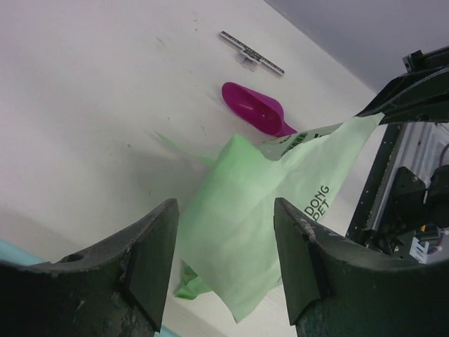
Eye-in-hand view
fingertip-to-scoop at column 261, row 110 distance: 332 mm
